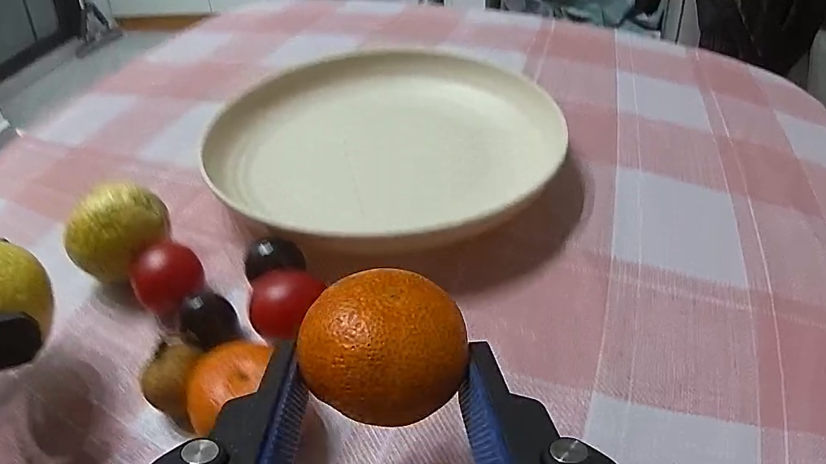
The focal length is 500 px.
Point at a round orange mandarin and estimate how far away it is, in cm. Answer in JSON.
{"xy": [383, 357], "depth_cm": 8.9}
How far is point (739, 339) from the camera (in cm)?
16.1
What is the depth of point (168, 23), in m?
2.393
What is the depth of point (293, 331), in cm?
16.3
